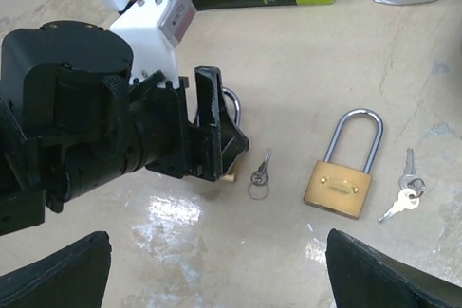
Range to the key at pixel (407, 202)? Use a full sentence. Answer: The image puts the key at pixel (407, 202) at a depth of 36.1 cm.
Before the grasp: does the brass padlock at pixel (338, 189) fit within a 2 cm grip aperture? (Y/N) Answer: N
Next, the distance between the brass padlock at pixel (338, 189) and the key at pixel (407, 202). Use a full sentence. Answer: The 3D distance between the brass padlock at pixel (338, 189) and the key at pixel (407, 202) comes to 6.7 cm.
